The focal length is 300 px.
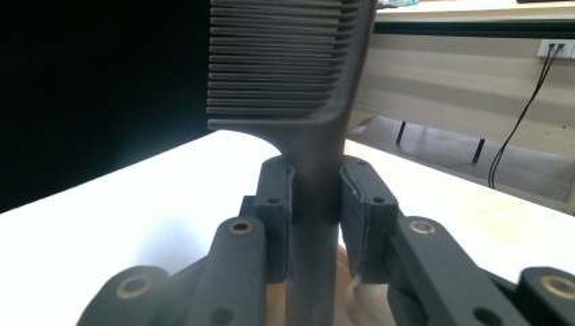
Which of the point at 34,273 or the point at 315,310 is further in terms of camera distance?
the point at 34,273

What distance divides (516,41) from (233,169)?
1160 millimetres

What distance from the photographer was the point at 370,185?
8.2 cm

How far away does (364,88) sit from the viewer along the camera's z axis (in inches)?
61.98

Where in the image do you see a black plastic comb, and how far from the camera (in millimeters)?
[299, 75], 87 millimeters

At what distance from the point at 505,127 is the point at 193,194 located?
4.196ft

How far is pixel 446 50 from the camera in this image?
1196 millimetres

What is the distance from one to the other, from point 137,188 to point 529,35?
922 mm

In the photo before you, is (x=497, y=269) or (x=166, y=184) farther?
(x=166, y=184)

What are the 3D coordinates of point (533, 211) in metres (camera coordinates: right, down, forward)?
(0.242, 0.048, 0.287)

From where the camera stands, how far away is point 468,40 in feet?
3.677

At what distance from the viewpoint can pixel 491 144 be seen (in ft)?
5.032

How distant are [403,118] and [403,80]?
0.191 metres

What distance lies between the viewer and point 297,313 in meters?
0.109

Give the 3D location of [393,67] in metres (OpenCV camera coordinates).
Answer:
(0.508, -0.452, 1.398)

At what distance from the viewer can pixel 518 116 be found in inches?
43.48

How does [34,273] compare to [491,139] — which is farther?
[491,139]

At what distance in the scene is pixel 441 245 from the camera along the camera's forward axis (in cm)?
6.2
